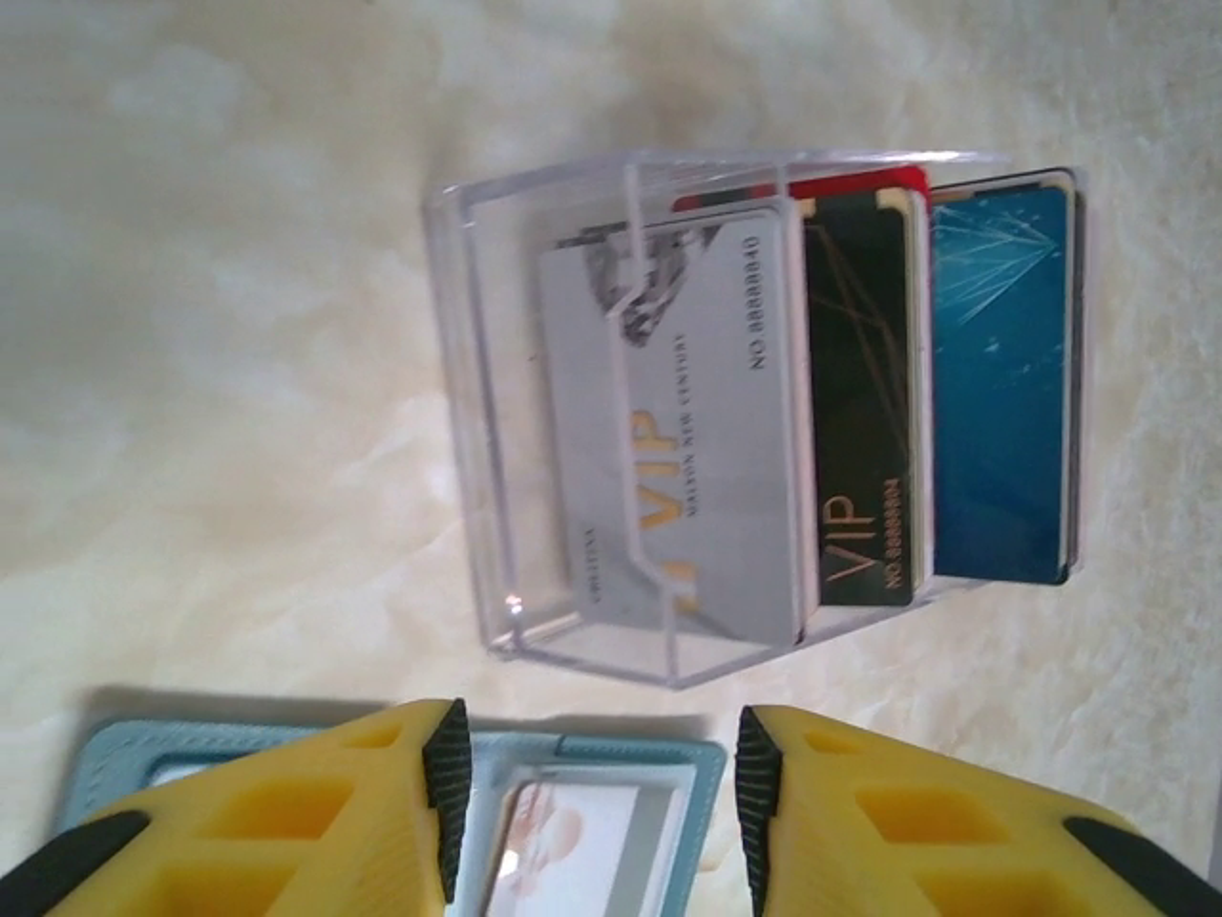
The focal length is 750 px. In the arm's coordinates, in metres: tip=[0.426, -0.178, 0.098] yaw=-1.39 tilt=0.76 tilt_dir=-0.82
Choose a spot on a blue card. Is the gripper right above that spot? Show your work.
Blue card: pixel (1003, 230)
Spot straight below the gripper: (364, 605)
Gap right in the image: about 0.108 m
Gap up in the image: about 0.079 m
Image right, in the arm's axes = (cos(yaw), sin(yaw)) = (cos(-1.39), sin(-1.39)) = (0.180, -0.984)
Image up, in the arm's axes = (-sin(yaw), cos(yaw)) = (0.984, 0.180)
Move = gap right * image right + gap up * image up = 0.108 * (0.180, -0.984) + 0.079 * (0.984, 0.180) = (0.097, -0.092) m
Target = tip + move = (0.426, -0.178) + (0.097, -0.092) = (0.523, -0.270) m
Distance to move = sqrt(0.097^2 + (-0.092)^2) = 0.134 m
Lined up (within 0.02 m)? 0.134 >= 0.02, so no
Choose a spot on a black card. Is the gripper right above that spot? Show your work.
Black card: pixel (860, 234)
Spot straight below the gripper: (364, 605)
Gap right in the image: about 0.079 m
Gap up in the image: about 0.077 m
Image right, in the arm's axes = (cos(yaw), sin(yaw)) = (cos(-1.39), sin(-1.39)) = (0.180, -0.984)
Image up, in the arm's axes = (-sin(yaw), cos(yaw)) = (0.984, 0.180)
Move = gap right * image right + gap up * image up = 0.079 * (0.180, -0.984) + 0.077 * (0.984, 0.180) = (0.090, -0.064) m
Target = tip + move = (0.426, -0.178) + (0.090, -0.064) = (0.516, -0.242) m
Distance to move = sqrt(0.090^2 + (-0.064)^2) = 0.110 m
Lined up (within 0.02 m)? 0.110 >= 0.02, so no
